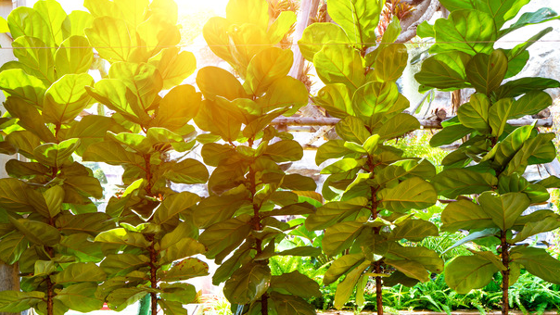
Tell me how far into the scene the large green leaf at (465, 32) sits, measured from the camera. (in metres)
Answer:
~2.08 meters
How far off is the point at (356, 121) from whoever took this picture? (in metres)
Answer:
~1.99 meters
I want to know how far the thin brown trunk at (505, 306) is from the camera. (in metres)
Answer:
~2.11 meters
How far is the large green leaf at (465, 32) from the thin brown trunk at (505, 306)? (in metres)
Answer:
~0.90 meters
